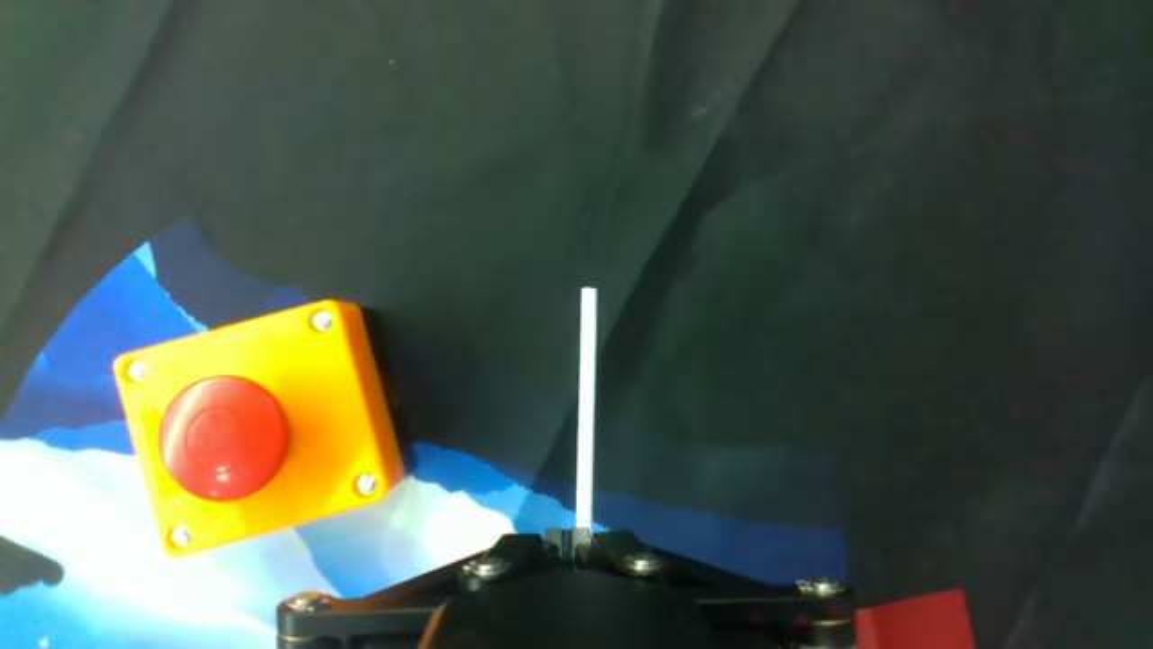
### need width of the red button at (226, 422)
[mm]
37

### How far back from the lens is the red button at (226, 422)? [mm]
254

